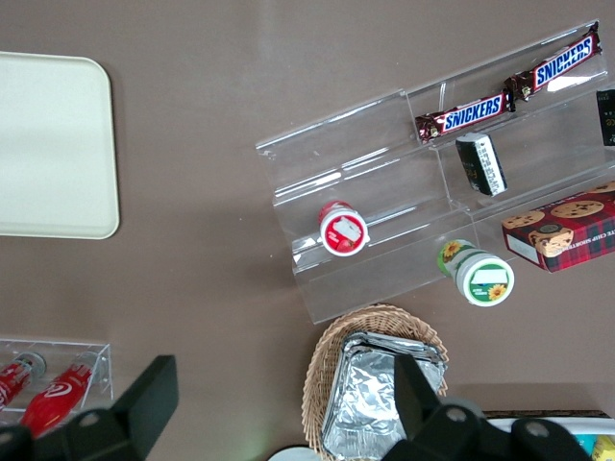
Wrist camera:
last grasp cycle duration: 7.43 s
Operator: How far off is the spot at x=159, y=233 from whoever took this picture in inches? Round it.
Robot: 23 inches
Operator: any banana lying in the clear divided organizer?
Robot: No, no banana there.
Operator: What's the distance from my viewpoint to the foil basket seen at x=380, y=384 in inches? Round it.
Robot: 22 inches
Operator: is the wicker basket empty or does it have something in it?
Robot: It has a shiny foil-wrapped package in it.
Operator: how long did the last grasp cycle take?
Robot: The last grasp cycle took 7.43 s.
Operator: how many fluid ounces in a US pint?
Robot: There are 16 US fluid ounces in a US pint.
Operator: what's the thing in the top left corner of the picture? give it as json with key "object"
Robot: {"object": "white tray"}
